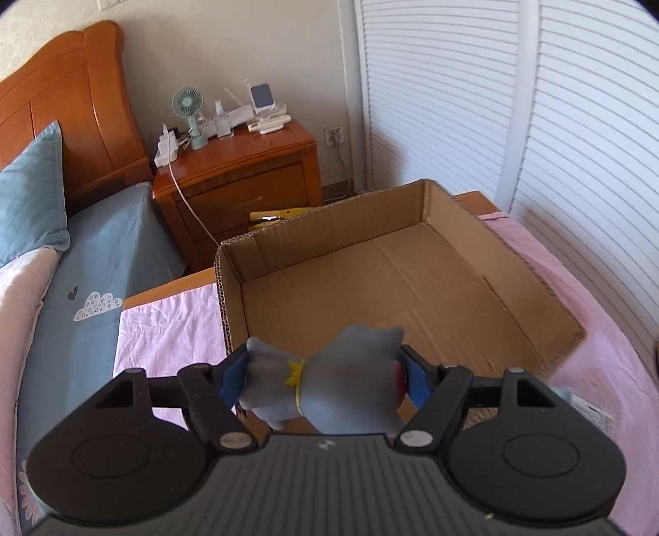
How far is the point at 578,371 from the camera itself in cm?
21.9

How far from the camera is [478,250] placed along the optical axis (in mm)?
287

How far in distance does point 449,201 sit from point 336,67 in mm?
1008

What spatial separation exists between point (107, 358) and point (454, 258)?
1.735 ft

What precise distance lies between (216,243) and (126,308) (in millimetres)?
571

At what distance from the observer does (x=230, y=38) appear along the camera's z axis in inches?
31.01

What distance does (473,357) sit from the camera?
24.0 centimetres

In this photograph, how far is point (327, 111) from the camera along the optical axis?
1.123 m

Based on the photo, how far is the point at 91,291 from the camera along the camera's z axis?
504mm

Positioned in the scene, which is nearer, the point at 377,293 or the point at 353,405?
the point at 353,405

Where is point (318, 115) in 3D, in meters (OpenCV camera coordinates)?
(-0.029, -0.650, 1.124)

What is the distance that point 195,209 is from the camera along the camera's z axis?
0.790m

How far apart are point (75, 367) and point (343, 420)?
525mm

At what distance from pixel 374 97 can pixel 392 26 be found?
0.334m

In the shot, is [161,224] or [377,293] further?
[161,224]

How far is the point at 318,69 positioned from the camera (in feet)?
3.231

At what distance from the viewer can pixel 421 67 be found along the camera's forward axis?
2.300ft

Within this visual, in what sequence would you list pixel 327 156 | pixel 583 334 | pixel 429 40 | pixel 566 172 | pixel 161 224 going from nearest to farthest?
pixel 583 334 → pixel 566 172 → pixel 429 40 → pixel 161 224 → pixel 327 156

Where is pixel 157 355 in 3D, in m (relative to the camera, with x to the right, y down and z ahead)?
(-0.185, 0.086, 0.293)

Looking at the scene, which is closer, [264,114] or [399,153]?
[264,114]

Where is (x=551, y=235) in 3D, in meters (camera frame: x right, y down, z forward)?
(0.452, -0.082, 0.494)

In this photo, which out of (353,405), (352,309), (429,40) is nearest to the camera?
(353,405)

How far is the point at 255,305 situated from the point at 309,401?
0.211 meters
